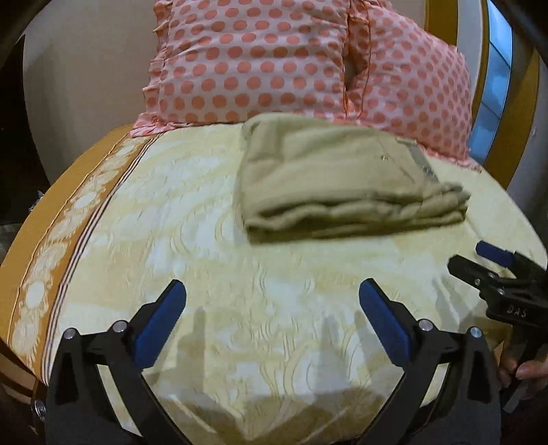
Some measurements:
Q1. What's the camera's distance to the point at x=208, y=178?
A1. around 238 mm

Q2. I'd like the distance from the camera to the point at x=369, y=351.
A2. around 115 mm

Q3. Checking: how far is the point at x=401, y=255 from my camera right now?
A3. around 176 mm

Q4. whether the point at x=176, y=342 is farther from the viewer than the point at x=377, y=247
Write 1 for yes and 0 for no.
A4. 0

